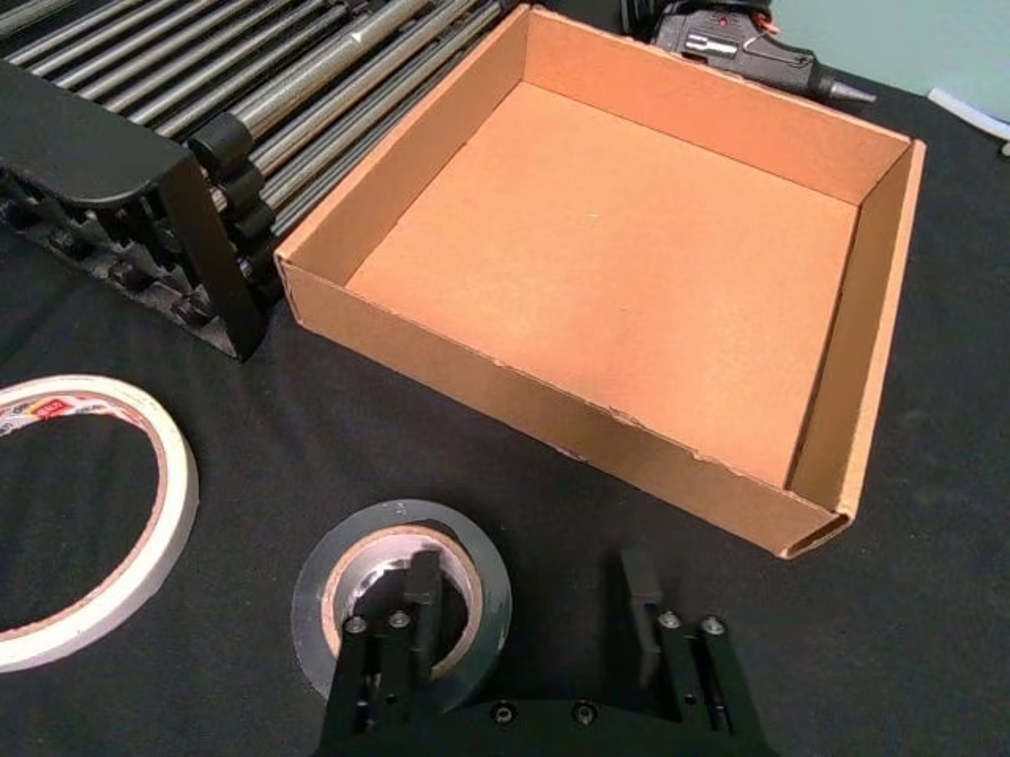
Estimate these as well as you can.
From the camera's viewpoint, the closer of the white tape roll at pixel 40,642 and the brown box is the white tape roll.
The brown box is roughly 20.1 cm across.
